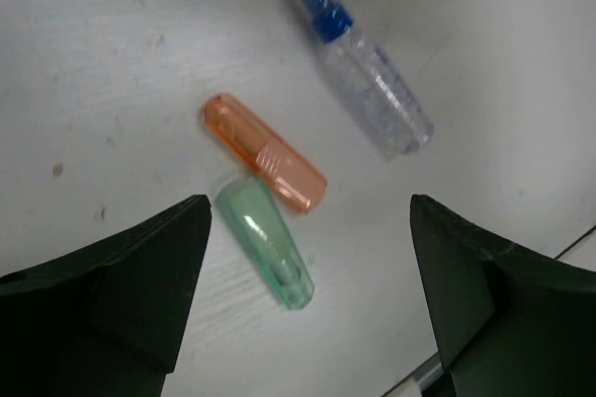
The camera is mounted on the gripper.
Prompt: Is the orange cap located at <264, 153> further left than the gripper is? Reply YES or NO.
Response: YES

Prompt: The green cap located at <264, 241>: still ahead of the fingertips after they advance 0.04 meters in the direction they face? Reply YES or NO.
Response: NO

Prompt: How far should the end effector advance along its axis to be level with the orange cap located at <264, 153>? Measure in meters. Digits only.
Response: 0.058

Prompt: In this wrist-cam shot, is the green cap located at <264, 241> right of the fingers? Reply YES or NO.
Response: NO

